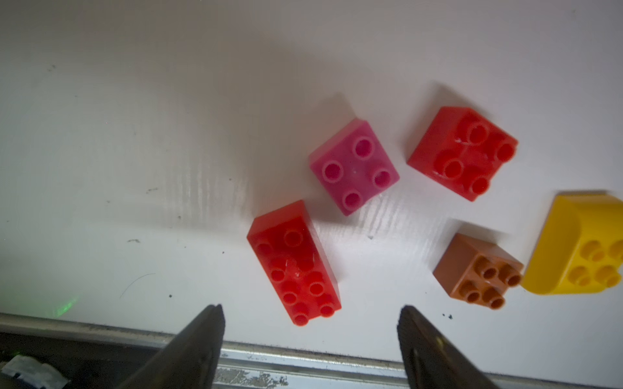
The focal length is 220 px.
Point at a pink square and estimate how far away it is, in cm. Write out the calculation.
Location: (354, 167)
Edge pixels: (324, 187), (381, 146)
Span in the image = √((381 - 324)² + (187 - 146)²) = 70 px
True span ≈ 3.1 cm
Depth = focal length · true span / span in the image = 220 · 3.1 / 70 = 9.7 cm
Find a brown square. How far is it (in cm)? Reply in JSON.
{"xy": [478, 269], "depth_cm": 12.1}
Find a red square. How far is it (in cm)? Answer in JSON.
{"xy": [462, 151], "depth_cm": 9.8}
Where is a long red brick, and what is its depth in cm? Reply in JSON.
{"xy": [293, 262], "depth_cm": 11.7}
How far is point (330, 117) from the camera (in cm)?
11.0
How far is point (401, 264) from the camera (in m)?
0.143
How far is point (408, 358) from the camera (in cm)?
8.5
